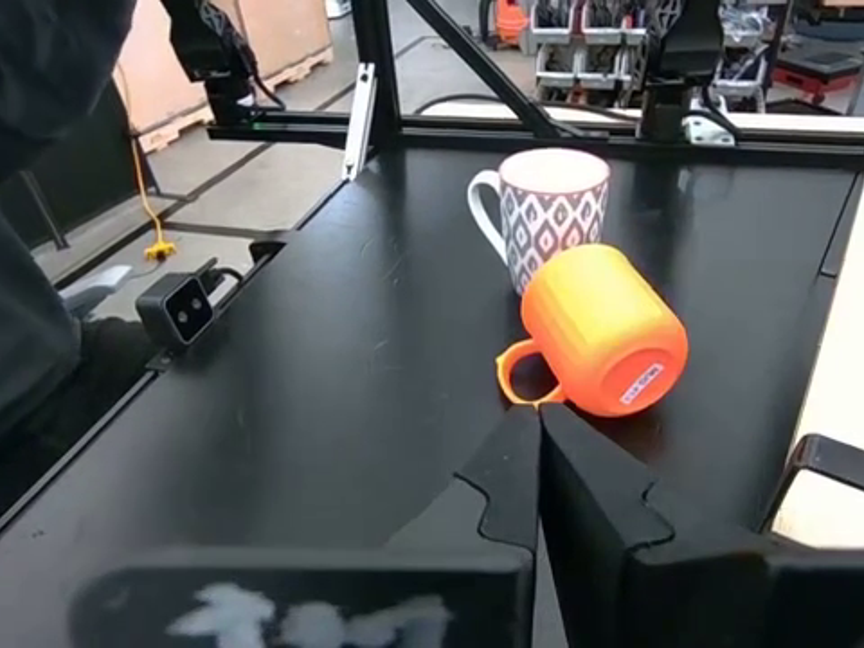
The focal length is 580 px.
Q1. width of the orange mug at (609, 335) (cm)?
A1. approximately 10.6 centimetres

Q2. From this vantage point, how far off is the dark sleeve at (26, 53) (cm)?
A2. approximately 50.4 centimetres

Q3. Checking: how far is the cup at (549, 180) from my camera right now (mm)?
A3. approximately 422 millimetres

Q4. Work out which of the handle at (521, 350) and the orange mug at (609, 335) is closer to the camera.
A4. the orange mug

